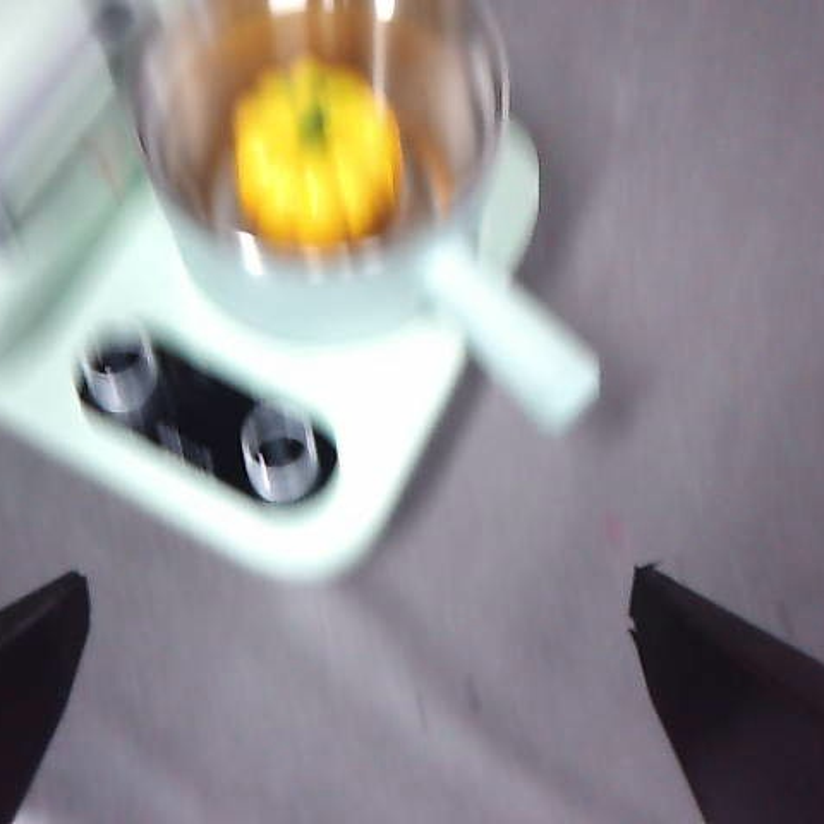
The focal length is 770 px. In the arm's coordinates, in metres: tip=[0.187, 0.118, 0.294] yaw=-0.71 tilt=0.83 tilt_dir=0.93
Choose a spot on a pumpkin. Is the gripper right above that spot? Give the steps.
Pumpkin: pixel (316, 151)
Spot straight below the gripper: (394, 725)
Gap right in the image ≈ -0.032 m
Gap up in the image ≈ 0.235 m
Image right, in the arm's axes = (cos(yaw), sin(yaw)) = (cos(-0.71), sin(-0.71)) = (0.758, -0.652)
Image up, in the arm's axes = (-sin(yaw), cos(yaw)) = (0.652, 0.758)
Move = gap right × image right + gap up × image up = -0.032 × (0.758, -0.652) + 0.235 × (0.652, 0.758) = (0.129, 0.199) m
Goal = tip + move = (0.187, 0.118) + (0.129, 0.199) = (0.316, 0.317) m
Distance to move = √(0.129² + 0.199²) = 0.237 m
Lined up (within 0.02 m)? 0.237 ≥ 0.02, so no
